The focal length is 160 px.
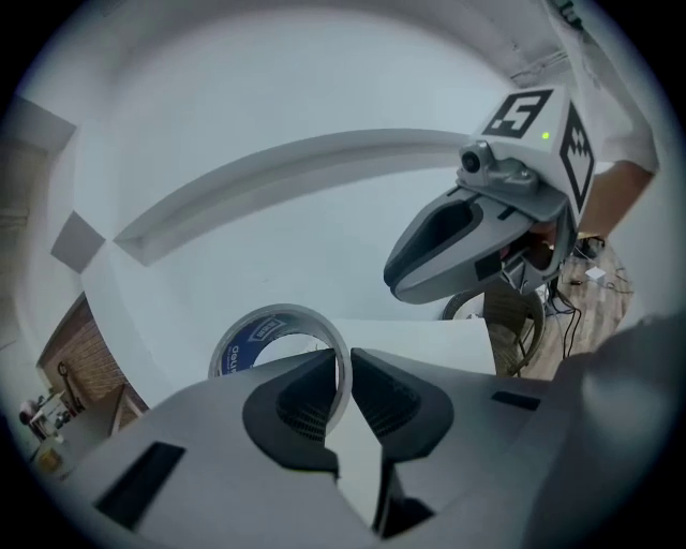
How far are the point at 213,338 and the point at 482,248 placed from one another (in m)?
0.92

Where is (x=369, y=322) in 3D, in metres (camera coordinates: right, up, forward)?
(0.106, -0.199, 0.627)

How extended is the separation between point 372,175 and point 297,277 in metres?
0.58

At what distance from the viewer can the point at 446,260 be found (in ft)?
0.34

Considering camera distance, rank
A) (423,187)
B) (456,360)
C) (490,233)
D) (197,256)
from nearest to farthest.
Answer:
(490,233) → (456,360) → (197,256) → (423,187)

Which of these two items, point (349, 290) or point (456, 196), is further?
point (349, 290)

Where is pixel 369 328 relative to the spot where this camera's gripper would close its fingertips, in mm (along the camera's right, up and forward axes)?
(92, -159, 478)

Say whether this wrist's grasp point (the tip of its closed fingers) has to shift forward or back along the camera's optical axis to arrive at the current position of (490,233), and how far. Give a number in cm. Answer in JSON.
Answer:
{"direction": "back", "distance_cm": 2.5}

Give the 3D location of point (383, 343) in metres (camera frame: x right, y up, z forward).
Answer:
(0.129, -0.228, 0.484)

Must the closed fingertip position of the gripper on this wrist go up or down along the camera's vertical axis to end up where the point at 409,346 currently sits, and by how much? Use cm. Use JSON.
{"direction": "down", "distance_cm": 16.4}

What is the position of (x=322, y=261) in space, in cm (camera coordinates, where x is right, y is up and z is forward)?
(-8.9, 4.9, 68.6)

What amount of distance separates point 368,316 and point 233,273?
0.65 m

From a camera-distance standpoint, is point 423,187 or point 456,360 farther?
point 423,187

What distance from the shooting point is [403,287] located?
4.87 inches

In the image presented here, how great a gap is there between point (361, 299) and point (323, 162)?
64.6 centimetres

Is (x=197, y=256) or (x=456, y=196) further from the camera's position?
(x=197, y=256)

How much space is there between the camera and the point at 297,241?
2.125 ft

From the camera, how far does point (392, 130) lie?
52.8 centimetres

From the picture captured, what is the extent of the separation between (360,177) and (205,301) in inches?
34.89

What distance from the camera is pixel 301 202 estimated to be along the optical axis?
2.051 ft

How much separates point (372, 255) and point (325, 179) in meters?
0.40

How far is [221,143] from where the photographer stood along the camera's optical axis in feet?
1.25

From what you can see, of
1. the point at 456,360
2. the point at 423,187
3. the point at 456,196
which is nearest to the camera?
the point at 456,196

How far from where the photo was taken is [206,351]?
0.60 m

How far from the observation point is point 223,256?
0.58m

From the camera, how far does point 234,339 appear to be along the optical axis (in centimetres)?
10.5

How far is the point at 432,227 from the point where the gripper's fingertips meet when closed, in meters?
0.12
